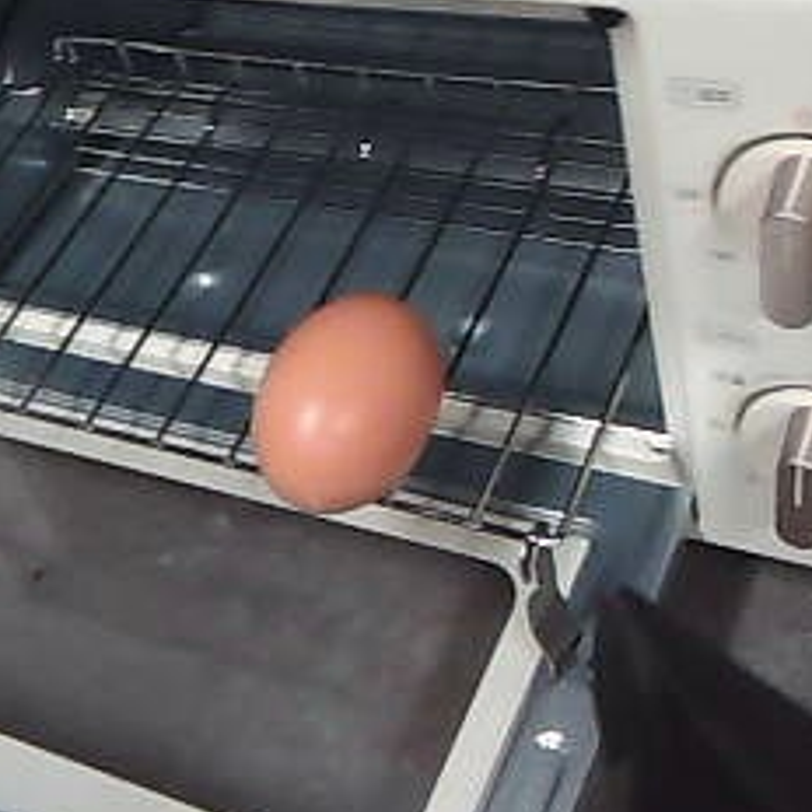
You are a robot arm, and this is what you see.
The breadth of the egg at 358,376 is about 4.1 cm.
